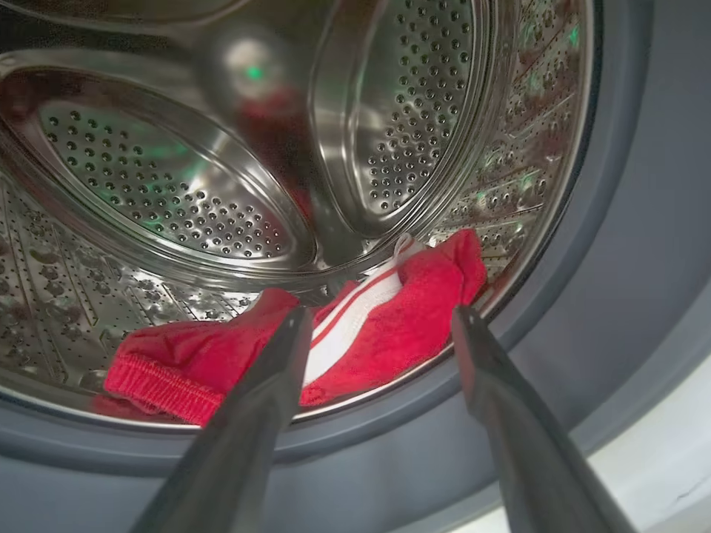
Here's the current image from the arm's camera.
Query: Is the spot at pixel (x=653, y=180) or the spot at pixel (x=4, y=396) the nearer one?
Result: It's the spot at pixel (x=653, y=180).
Query: Please determine how far apart the spot at pixel (x=598, y=323) and the spot at pixel (x=590, y=320) are.
Result: About 0.5 cm apart.
Query: Estimate the true distance between the spot at pixel (x=577, y=308) and the spot at pixel (x=602, y=427).
Result: It's about 5.1 cm.
